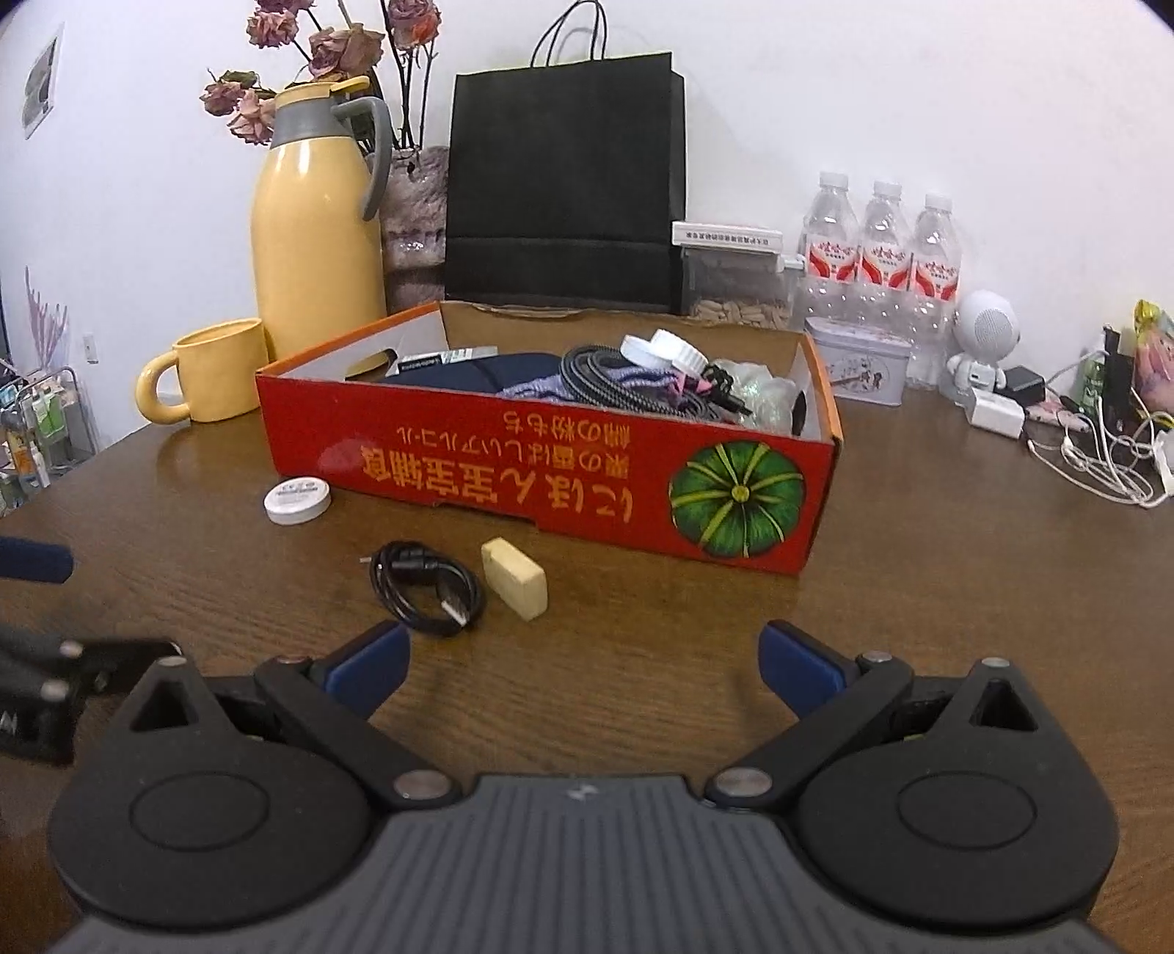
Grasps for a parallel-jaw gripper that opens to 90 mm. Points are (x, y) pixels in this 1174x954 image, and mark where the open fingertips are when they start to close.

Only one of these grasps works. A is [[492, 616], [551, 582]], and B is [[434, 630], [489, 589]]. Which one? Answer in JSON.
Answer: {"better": "A", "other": "finger_hits_object"}

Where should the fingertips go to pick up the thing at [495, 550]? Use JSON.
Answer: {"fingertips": [[477, 619], [550, 569]]}

